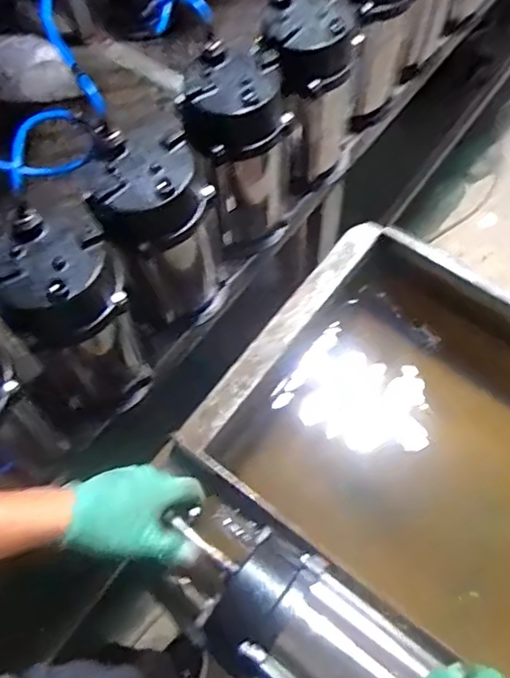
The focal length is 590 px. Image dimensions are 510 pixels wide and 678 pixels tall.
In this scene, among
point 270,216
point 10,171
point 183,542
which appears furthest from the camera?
point 270,216

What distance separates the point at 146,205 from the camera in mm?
587

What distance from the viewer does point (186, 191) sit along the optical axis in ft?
2.00

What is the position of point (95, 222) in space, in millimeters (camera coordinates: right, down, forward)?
(-159, -116, 589)

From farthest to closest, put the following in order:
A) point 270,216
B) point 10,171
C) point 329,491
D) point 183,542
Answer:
point 329,491 > point 270,216 > point 10,171 > point 183,542

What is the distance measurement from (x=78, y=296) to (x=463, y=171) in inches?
64.17

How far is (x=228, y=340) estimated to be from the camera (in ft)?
3.82

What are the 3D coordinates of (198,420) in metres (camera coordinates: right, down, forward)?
(-0.071, 0.101, 0.735)

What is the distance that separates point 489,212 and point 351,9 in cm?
122.6

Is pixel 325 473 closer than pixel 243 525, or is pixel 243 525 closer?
pixel 243 525

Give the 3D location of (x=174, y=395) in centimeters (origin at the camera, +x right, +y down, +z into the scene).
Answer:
(-16.3, 11.4, 119.2)

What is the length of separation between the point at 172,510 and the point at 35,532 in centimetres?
12.6

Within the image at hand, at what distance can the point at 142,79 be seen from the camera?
0.99 metres

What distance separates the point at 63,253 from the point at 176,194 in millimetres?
127

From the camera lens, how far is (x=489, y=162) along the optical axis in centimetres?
184.6

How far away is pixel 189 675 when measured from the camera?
4.035ft

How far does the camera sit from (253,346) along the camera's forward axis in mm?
780

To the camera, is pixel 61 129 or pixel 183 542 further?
pixel 61 129

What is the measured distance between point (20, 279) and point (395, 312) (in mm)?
700

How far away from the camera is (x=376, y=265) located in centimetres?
94.3

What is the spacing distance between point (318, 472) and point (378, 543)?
0.14 m

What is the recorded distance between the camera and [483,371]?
45.18 inches

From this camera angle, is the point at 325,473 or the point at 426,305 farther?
the point at 426,305
